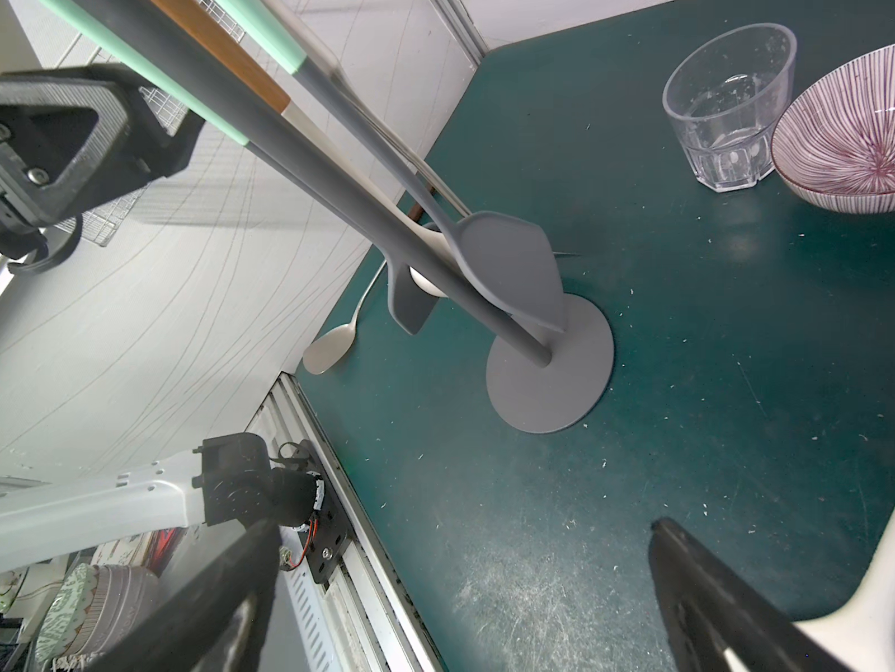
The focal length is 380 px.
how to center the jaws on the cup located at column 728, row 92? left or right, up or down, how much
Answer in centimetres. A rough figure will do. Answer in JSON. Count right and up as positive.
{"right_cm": 22, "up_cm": 11}
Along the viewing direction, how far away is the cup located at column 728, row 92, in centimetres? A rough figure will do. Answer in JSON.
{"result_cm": 32}
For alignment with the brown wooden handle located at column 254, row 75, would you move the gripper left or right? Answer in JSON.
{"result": "left"}
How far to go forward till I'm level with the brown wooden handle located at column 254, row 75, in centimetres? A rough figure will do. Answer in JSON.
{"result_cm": 15}
